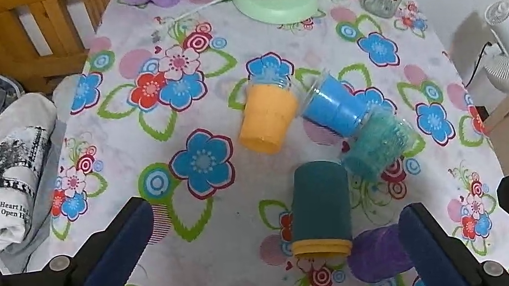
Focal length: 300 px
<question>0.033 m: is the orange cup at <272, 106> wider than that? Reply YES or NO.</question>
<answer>YES</answer>
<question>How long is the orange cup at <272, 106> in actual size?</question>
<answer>0.088 m</answer>
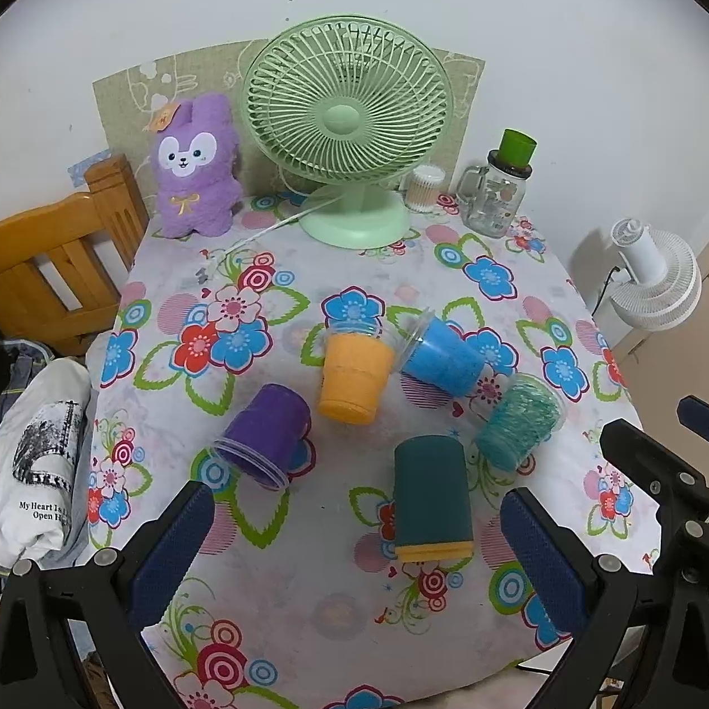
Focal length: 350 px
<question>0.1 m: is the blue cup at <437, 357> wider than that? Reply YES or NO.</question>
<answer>NO</answer>
